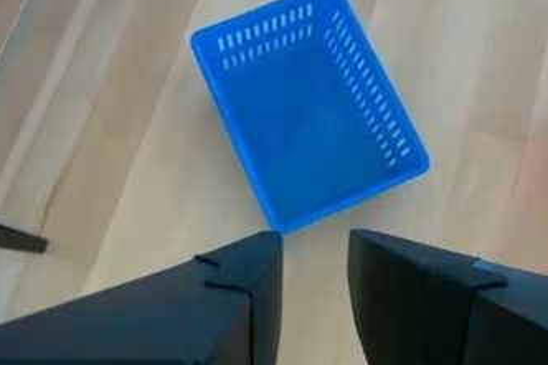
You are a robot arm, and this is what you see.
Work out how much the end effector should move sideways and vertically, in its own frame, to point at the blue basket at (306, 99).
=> Right by 0.024 m and down by 0.038 m.
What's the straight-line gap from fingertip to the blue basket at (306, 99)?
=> 0.335 m.
